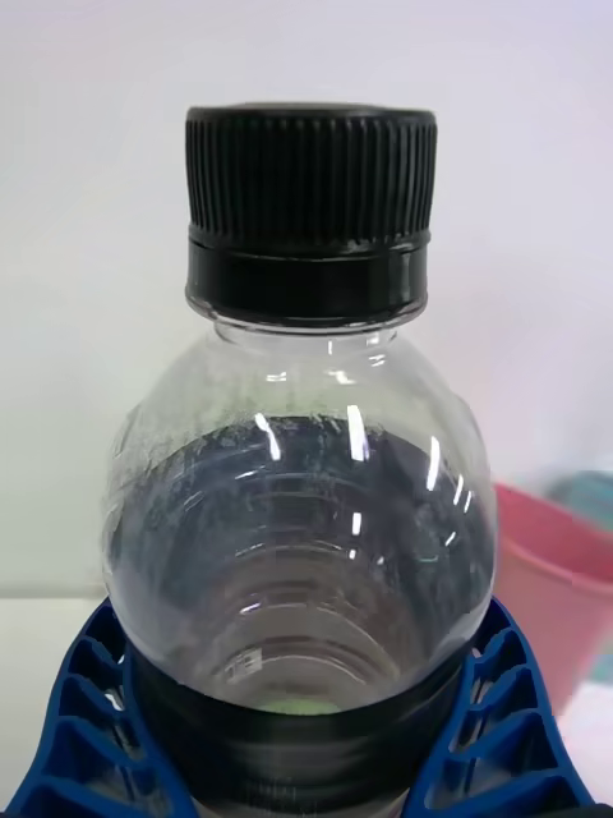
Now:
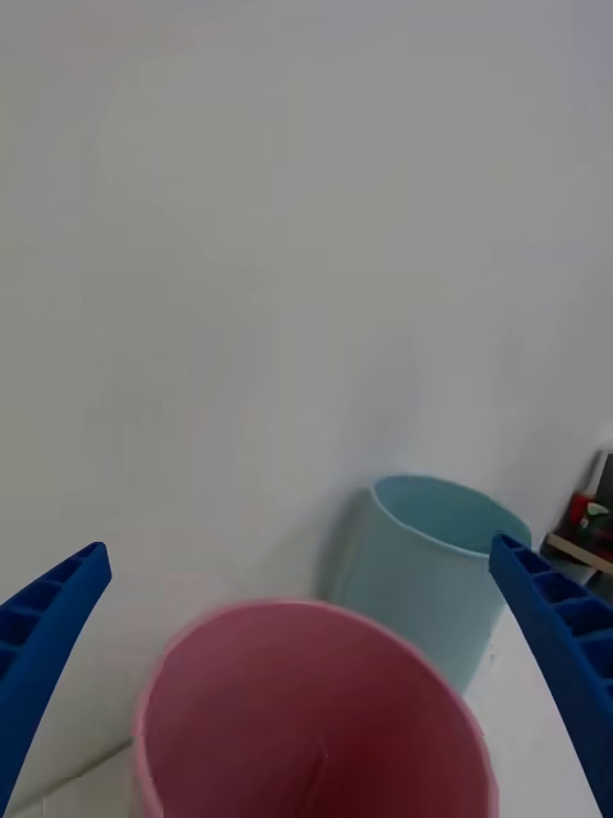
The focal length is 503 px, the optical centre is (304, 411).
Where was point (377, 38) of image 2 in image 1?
out of view
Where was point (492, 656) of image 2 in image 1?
out of view
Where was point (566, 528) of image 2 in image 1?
out of view
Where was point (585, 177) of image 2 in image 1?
out of view
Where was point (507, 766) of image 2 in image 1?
out of view
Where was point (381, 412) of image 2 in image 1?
[592, 420]
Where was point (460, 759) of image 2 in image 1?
out of view
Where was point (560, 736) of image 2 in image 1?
out of view
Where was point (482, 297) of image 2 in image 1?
out of view
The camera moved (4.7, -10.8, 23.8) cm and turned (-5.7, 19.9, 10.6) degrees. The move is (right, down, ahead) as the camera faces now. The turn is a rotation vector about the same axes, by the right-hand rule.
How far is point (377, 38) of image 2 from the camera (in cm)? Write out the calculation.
Match in image 1: out of view, so can't triangulate
Estimated depth ≈ 34.7 cm
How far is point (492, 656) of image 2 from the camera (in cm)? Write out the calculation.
Match in image 1: out of view, so can't triangulate
Estimated depth ≈ 64.4 cm
